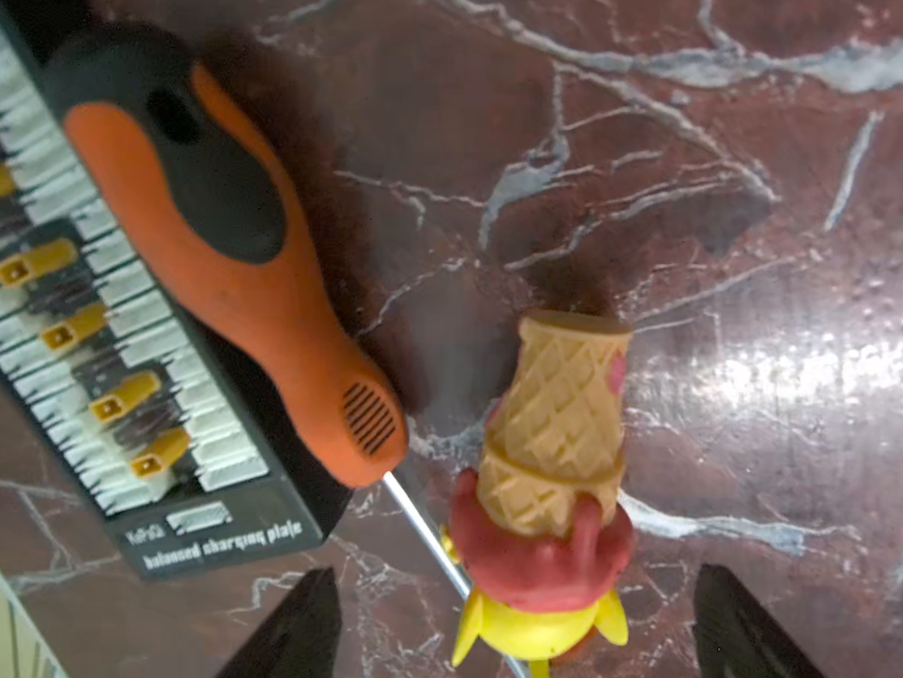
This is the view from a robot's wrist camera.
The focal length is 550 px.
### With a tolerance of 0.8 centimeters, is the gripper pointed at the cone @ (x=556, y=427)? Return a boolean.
false

